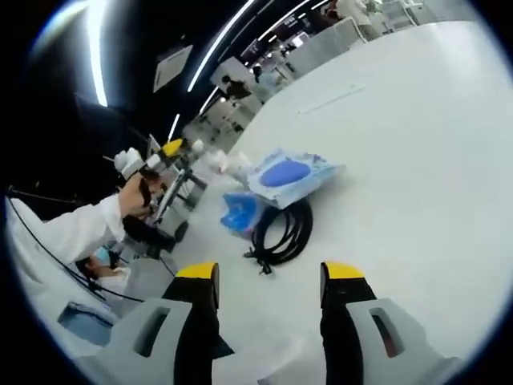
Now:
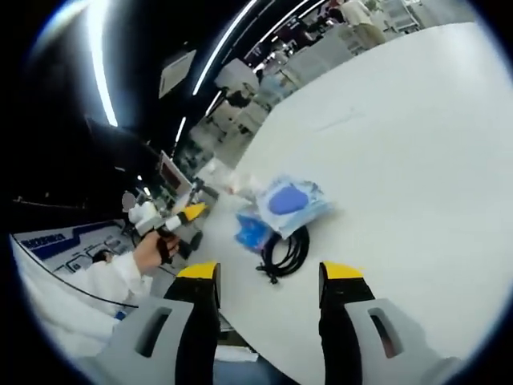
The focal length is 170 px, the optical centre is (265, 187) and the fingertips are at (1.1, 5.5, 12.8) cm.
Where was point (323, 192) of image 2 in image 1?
[326, 161]
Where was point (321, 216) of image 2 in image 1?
[328, 185]
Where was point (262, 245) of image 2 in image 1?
[252, 226]
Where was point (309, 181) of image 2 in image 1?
[309, 154]
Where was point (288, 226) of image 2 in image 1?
[286, 195]
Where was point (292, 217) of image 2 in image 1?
[291, 187]
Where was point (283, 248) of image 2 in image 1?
[278, 229]
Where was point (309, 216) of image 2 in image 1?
[313, 182]
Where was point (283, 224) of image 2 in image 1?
[279, 194]
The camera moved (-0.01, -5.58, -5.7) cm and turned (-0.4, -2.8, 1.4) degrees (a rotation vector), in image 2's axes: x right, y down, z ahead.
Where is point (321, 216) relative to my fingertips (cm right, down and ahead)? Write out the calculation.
In image 1: (328, 185)
Lens distortion: small
Corrected for the turn = (328, 185) rotated by (0.4, 2.8, -1.4) degrees = (338, 182)
Parallax in y = 182 - 216 = -34 px
Pixels from centre = 182 - 187 = -5 px
Depth = (focal length * move down - pixels from centre * move ahead) / parallax = (170 * (-5.58) - (-5) * (-5.7)) / (-34) = (-948.6 - 28.5) / (-34) = -977.1 / (-34) = 28.7 cm
Right of the camera ~ 10.0 cm
Down from the camera ~ 5.1 cm
Offset = (right, down, depth) - fingertips = (10.0, 5.1, 28.7) - (1.1, 5.5, 12.8) = (8.9, -0.4, 15.9) cm
Between the fingers? no
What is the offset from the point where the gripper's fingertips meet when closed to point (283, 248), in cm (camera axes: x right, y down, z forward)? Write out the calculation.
In image 1: (278, 229)
Lens distortion: too large to triangulate
Depth by eye ~ 32.0 cm
Right of the camera ~ 3.5 cm
Down from the camera ~ 12.0 cm
Offset = (right, down, depth) - fingertips = (3.5, 12.0, 32.0) - (1.1, 5.5, 12.8) = (2.4, 6.5, 19.2) cm
Between the fingers? no
